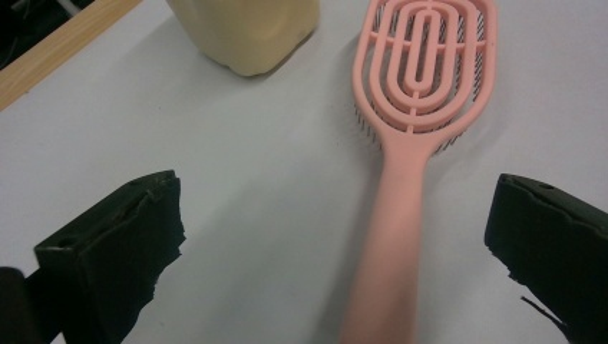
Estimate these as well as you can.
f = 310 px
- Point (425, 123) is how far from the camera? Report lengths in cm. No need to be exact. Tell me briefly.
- 16 centimetres.
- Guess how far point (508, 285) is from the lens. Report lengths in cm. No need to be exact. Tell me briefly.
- 15 centimetres or so.
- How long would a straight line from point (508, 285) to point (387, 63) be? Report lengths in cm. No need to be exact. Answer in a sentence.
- That's roughly 13 centimetres.
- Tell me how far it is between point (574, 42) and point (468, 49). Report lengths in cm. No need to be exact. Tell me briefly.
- Approximately 9 centimetres.
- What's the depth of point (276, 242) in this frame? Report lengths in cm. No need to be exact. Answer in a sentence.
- I'd say 17 centimetres.
